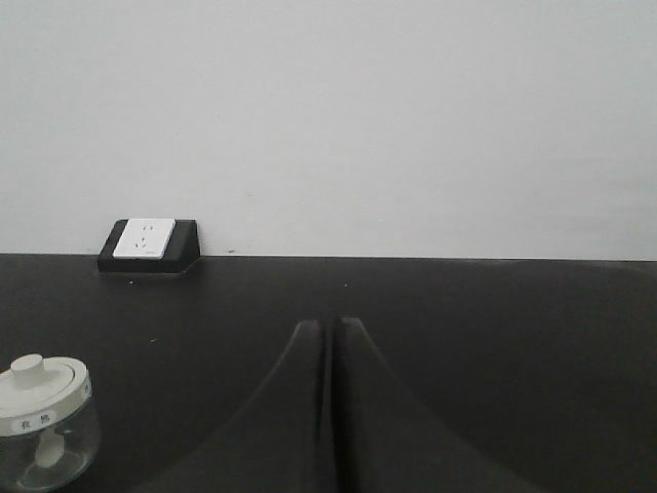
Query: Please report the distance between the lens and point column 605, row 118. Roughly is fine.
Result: That's 0.79 m.
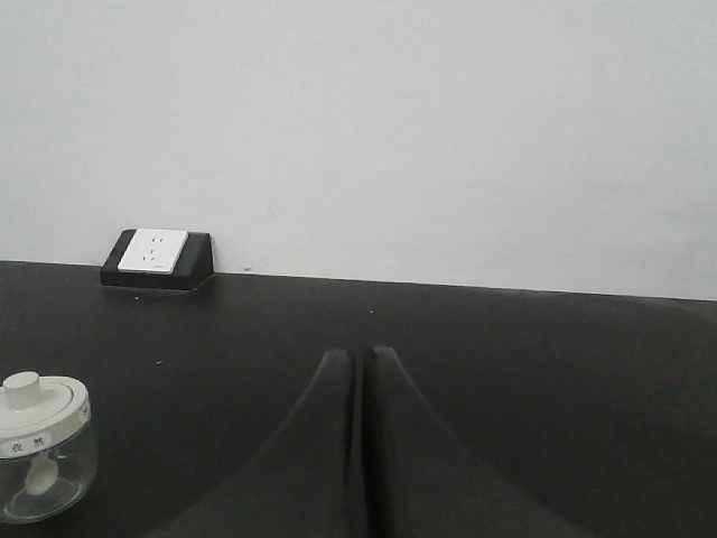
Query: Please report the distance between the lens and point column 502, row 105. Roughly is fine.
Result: That's 0.80 m.
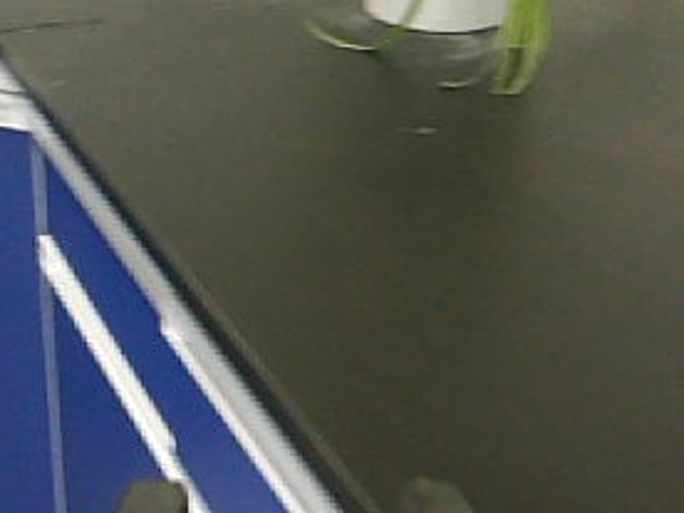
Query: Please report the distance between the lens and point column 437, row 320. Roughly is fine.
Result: That's 0.71 m.
